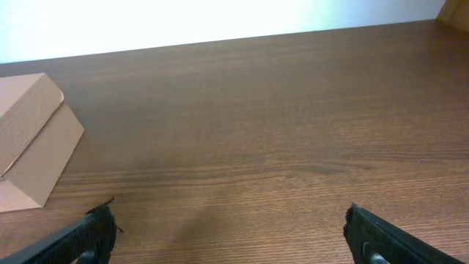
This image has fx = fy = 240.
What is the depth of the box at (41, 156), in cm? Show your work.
Actual size ≈ 15.8 cm
Edge pixels: (41, 73), (41, 206)
Size in the image = 206 - 73 = 133 px
Depth = focal length * actual size / size in the image = 240 * 15.8 / 133 = 28.5 cm
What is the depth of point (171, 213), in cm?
25.4
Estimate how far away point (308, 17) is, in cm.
57.1
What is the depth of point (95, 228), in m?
0.08
